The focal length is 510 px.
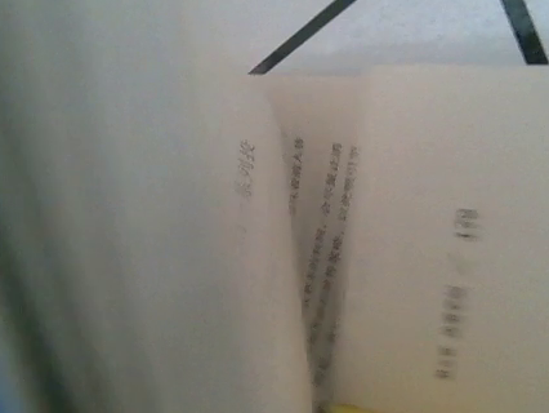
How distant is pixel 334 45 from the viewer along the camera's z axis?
144 millimetres

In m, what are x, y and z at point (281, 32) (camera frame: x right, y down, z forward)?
(0.002, -0.051, 0.156)

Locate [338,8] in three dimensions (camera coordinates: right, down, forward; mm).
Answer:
(17, -53, 142)

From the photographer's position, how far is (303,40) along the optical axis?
0.15 m

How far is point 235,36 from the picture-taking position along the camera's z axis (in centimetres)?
17.0

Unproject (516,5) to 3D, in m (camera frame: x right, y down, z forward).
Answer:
(0.050, -0.041, 0.112)

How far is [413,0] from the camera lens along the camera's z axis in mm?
127

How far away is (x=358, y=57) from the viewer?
0.458ft

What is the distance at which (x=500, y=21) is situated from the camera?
114 millimetres

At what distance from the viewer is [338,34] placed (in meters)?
0.14

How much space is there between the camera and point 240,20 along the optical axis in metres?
0.17

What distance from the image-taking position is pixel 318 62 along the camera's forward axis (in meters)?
0.15
